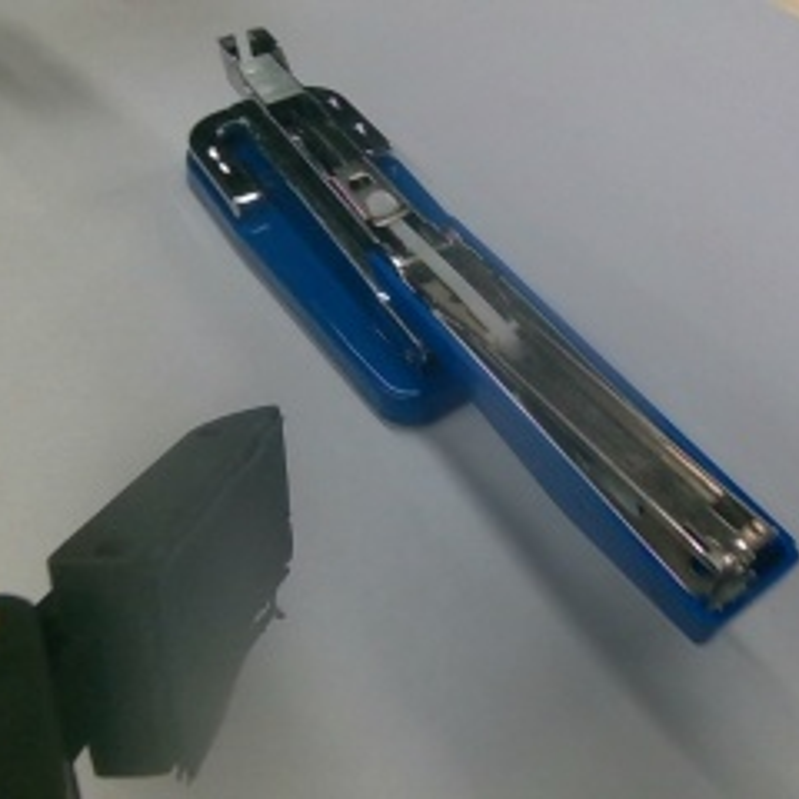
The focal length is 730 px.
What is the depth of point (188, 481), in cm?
7.7
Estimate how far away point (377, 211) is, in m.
0.18
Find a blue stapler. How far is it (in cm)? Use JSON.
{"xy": [441, 337], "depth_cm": 16.2}
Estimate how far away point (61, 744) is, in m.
0.05
